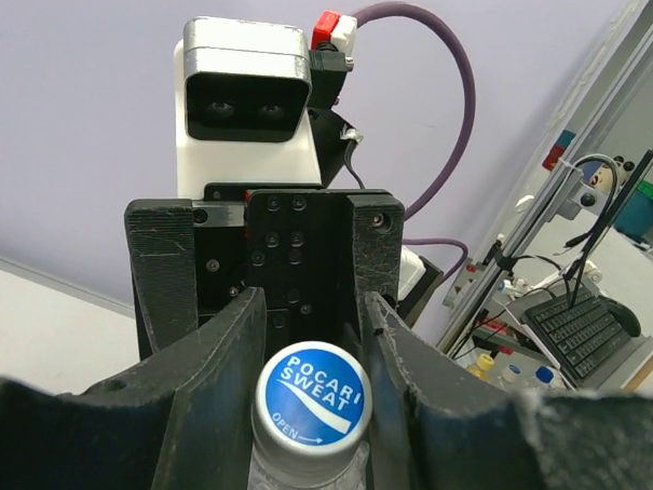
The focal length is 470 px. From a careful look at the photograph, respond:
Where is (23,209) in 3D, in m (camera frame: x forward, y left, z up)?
(0.919, 0.598, 0.069)

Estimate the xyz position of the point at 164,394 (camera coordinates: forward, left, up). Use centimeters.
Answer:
(6.7, 2.3, -2.2)

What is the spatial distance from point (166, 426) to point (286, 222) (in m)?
0.128

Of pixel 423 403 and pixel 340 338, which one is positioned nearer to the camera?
pixel 423 403

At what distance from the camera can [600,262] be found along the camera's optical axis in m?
3.004

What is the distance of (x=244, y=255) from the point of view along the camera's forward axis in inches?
7.49

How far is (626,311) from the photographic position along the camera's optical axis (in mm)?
947

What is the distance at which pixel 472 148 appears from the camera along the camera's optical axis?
860mm

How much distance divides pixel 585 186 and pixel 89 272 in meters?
0.957

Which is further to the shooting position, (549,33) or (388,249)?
(549,33)

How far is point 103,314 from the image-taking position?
0.901 meters

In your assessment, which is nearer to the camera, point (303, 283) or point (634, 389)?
point (303, 283)

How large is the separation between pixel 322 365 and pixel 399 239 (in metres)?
0.080

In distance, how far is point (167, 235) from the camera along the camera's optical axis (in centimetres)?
16.0

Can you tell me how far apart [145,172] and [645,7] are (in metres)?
0.888

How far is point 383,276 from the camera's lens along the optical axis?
183 mm

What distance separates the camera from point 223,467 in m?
0.091

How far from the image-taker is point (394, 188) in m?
0.902

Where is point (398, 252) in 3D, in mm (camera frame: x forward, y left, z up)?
(185, -29, -3)

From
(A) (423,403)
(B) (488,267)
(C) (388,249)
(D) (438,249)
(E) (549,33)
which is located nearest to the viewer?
(A) (423,403)

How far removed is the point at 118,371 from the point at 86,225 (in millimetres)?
305

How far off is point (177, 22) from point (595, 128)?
0.690 m

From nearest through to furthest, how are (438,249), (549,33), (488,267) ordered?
(549,33) → (488,267) → (438,249)
